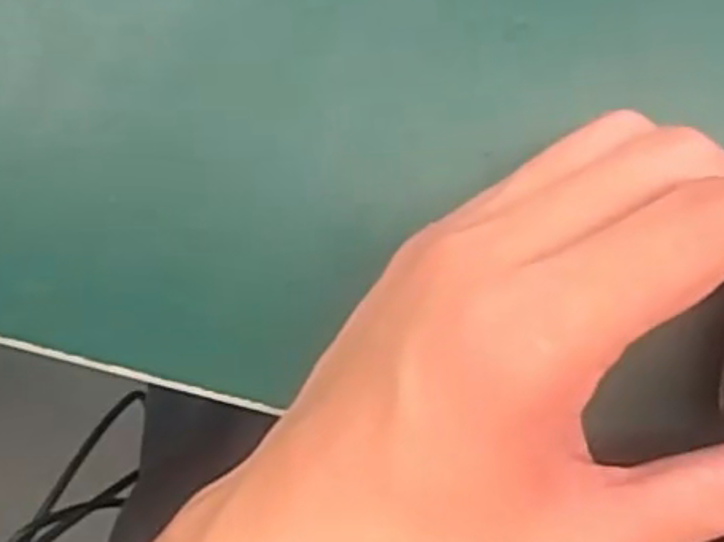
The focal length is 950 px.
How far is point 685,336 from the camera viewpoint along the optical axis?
27.4cm

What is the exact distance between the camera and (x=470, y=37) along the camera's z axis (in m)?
0.25

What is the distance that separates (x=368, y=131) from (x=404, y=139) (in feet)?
0.03

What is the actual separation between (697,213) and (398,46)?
104mm

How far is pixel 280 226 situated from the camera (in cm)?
26.4

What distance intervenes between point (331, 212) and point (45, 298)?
0.09m

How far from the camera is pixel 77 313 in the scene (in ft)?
0.87

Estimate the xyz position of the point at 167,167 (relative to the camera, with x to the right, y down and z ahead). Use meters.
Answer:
(-0.056, -0.030, 0.267)

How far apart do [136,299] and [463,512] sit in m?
0.12

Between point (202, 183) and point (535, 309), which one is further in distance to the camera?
point (202, 183)

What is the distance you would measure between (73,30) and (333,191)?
89mm

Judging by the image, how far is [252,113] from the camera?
26.4cm

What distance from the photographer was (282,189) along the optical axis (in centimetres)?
26.4

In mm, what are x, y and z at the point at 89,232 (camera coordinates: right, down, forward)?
(-79, -11, 268)

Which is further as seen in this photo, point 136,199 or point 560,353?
point 136,199

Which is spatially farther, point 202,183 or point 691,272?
point 202,183

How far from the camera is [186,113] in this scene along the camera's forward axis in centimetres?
26.7

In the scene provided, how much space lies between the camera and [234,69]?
264mm

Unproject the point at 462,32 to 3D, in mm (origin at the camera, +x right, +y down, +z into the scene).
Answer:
(27, -65, 253)

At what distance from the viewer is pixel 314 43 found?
260mm

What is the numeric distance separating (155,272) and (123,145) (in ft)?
0.12
